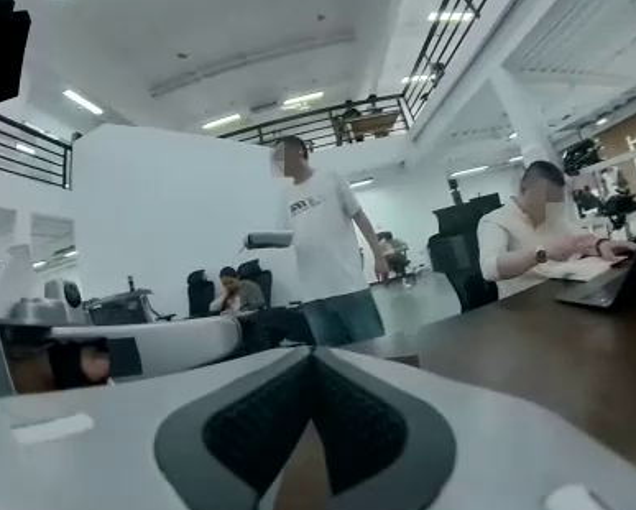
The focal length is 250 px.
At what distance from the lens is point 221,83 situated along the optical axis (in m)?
5.073

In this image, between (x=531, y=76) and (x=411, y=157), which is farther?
(x=411, y=157)

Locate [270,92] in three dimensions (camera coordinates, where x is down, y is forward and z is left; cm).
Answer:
(-439.4, 589.8, 133.5)

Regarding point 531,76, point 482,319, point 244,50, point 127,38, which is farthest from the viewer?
point 244,50

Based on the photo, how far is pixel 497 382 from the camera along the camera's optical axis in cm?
38.6

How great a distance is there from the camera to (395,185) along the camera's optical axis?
502.2cm

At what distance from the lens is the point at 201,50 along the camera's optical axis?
404.4 cm

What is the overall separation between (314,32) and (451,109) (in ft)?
12.823

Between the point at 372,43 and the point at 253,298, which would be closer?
the point at 253,298

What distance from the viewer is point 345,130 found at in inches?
166.96

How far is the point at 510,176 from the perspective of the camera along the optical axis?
5389 mm

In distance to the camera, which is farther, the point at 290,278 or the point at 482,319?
the point at 290,278

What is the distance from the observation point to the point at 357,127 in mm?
4154

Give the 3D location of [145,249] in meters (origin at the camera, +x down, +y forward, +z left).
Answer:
(-0.029, 2.613, 2.031)

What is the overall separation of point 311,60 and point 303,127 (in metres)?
2.330

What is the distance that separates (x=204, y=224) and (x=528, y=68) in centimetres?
429.6

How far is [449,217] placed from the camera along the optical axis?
4.381ft

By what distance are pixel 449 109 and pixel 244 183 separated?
2.774 m

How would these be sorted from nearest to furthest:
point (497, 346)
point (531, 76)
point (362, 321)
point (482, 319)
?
point (497, 346), point (482, 319), point (362, 321), point (531, 76)

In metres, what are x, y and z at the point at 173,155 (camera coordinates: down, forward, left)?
(-1.201, 2.697, 1.814)

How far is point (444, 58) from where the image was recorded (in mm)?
2859

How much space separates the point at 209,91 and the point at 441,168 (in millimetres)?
6022

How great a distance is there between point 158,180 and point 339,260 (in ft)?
8.630
